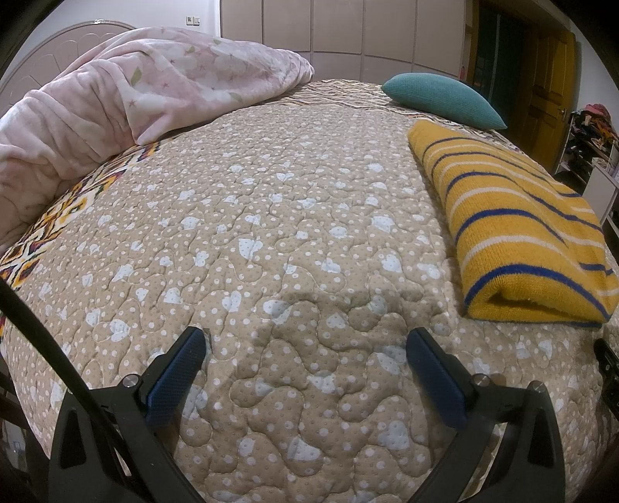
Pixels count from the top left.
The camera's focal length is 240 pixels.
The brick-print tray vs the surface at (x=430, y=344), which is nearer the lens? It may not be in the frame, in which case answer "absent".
absent
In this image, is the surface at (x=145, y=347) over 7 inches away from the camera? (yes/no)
no
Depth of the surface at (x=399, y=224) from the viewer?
Its depth is about 6.8 inches.
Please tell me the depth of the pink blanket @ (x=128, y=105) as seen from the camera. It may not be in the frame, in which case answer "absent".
It's about 11.5 inches away.
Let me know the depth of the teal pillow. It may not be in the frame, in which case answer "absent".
It's roughly 20.6 inches from the lens.
